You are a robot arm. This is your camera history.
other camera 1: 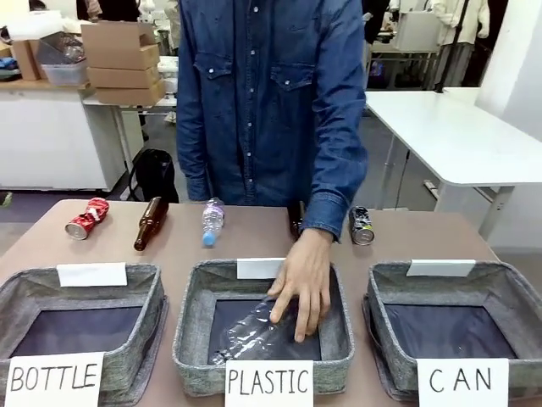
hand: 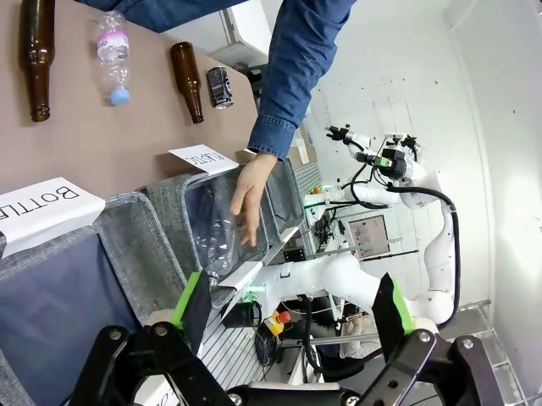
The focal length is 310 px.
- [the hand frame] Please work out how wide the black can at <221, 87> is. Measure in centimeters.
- 5.8 cm
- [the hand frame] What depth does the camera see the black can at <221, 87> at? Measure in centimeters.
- It's roughly 77.3 cm from the lens.
